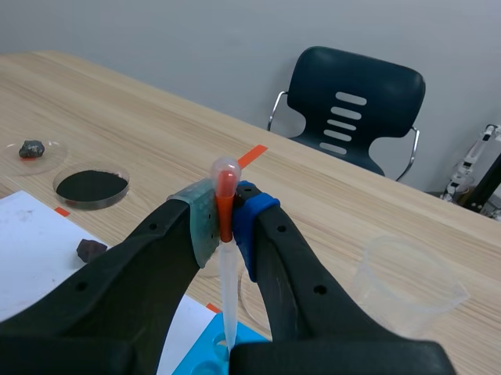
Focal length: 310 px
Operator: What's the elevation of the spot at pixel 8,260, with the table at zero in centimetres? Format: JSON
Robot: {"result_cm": 0.0}
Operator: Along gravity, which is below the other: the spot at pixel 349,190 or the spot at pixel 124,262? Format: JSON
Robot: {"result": "spot at pixel 349,190"}
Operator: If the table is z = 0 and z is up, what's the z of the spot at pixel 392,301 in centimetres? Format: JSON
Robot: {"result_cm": 8.4}
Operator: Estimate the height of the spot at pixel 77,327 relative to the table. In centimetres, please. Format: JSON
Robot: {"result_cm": 21.2}
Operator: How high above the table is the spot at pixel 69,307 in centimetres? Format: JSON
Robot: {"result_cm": 21.2}
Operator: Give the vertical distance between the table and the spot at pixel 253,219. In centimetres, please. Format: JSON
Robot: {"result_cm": 20.4}
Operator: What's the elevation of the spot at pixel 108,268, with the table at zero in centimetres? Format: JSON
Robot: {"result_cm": 21.0}
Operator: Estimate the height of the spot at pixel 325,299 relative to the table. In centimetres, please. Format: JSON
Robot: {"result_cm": 21.7}
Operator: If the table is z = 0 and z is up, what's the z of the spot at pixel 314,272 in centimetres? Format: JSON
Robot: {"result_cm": 21.5}
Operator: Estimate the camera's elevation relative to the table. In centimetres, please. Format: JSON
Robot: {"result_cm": 26.9}
